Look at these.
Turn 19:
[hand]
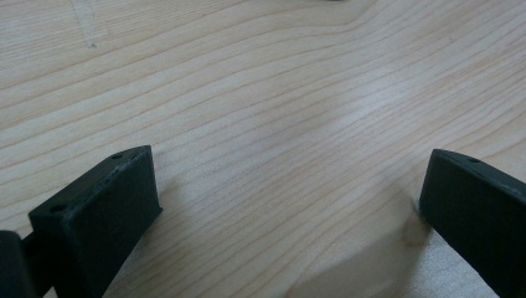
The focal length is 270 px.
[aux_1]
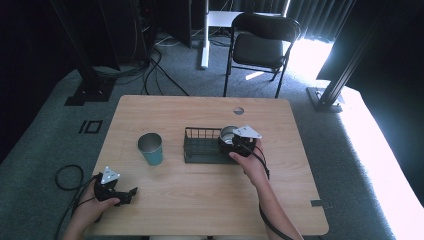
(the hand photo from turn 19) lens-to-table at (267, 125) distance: 11.0 centimeters
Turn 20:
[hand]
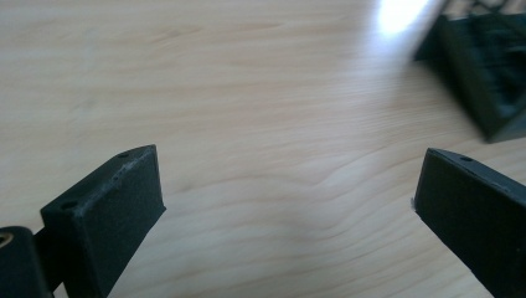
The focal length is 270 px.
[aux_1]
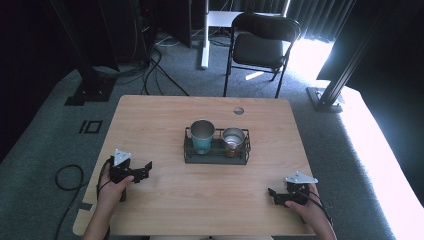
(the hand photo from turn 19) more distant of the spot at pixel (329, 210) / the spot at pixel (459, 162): the spot at pixel (329, 210)
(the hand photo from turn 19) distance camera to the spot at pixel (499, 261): 6.1 centimeters
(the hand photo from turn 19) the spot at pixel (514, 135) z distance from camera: 11.1 centimeters
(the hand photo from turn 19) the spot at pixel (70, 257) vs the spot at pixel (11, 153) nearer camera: the spot at pixel (70, 257)
